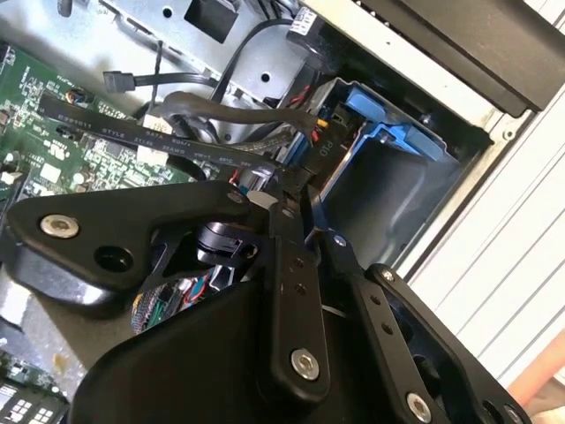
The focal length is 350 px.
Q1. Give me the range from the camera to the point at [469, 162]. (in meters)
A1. 0.149

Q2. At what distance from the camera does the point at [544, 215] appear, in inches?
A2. 13.0

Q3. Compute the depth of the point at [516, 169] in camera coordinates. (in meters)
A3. 0.317

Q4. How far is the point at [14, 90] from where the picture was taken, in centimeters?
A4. 26.3

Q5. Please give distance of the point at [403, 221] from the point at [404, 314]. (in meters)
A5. 0.085

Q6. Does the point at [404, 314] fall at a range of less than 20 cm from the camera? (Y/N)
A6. Y

